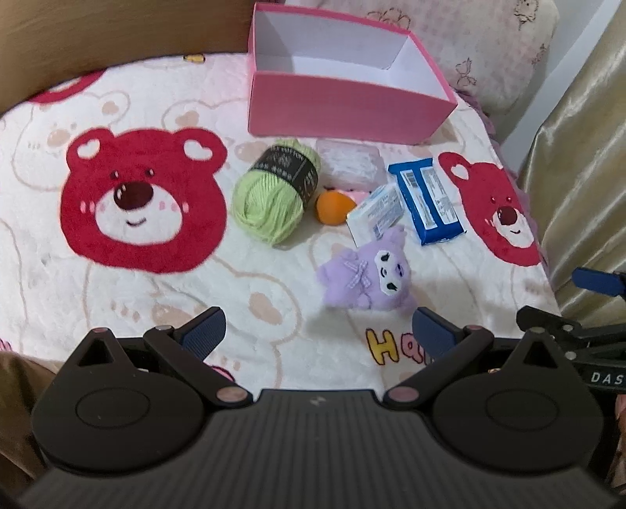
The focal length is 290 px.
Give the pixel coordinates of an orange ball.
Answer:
(333, 207)

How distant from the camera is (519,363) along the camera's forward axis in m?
0.07

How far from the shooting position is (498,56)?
0.46 metres

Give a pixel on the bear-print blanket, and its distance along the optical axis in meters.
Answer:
(117,294), 0.259 meters

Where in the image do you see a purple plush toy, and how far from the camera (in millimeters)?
(363, 274), 315 millimeters

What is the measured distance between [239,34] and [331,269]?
43.1 cm

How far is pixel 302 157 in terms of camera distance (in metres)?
0.31

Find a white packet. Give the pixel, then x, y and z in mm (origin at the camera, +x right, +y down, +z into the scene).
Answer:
(377, 213), at (74, -47, 351)

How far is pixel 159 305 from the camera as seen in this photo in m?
0.27

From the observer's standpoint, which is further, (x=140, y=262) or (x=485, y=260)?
(x=485, y=260)

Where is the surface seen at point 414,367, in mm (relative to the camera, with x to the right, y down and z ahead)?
(115, 136, 318)

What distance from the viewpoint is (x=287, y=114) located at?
34.8cm

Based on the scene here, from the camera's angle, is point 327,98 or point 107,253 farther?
point 327,98

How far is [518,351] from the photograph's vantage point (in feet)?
0.23

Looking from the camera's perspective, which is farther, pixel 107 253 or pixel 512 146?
pixel 512 146

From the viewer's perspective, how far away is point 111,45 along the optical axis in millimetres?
337

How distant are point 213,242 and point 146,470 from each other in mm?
293

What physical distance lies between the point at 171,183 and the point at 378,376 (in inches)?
13.13

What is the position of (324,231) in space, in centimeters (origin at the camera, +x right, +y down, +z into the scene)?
(0.8, -2.6, 35.4)

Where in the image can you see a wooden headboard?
(98, 35)

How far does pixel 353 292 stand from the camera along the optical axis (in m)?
0.32

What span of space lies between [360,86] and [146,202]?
0.29 m

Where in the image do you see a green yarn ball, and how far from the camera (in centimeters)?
[273,192], 28.2 centimeters
